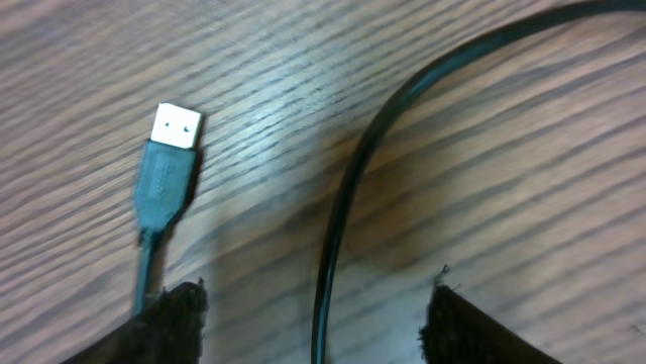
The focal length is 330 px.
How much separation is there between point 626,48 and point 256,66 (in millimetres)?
121

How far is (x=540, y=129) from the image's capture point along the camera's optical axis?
0.109 meters

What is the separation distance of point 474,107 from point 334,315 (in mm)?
87

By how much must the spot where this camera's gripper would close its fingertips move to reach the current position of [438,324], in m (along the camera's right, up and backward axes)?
(0.032, -0.004, 0.006)

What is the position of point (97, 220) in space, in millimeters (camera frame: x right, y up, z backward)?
(-81, -15, -118)

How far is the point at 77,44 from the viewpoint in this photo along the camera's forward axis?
0.111 m

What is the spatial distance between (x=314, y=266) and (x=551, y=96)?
98 mm

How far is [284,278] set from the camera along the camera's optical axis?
0.117 metres

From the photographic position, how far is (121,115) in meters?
0.113

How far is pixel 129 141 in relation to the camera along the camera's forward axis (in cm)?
11.4

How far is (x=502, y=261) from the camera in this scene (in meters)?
0.114

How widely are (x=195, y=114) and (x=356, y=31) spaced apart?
60 mm

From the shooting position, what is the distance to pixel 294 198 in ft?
0.375

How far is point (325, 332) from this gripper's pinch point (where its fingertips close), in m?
0.030

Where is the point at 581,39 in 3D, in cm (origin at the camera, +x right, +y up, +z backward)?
(8.5, 4.6, -10.5)

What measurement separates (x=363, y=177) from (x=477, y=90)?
0.156 ft

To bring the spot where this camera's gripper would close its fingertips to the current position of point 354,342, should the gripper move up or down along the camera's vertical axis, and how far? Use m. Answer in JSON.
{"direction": "down", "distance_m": 0.024}

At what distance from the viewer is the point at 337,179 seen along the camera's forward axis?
4.45 inches

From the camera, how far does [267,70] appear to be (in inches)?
4.33

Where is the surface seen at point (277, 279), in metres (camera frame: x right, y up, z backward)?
(-0.015, -0.036, -0.118)

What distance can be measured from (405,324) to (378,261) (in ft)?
0.084

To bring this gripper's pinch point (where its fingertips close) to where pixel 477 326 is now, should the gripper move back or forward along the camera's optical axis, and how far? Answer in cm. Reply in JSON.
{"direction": "back", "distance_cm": 2.6}
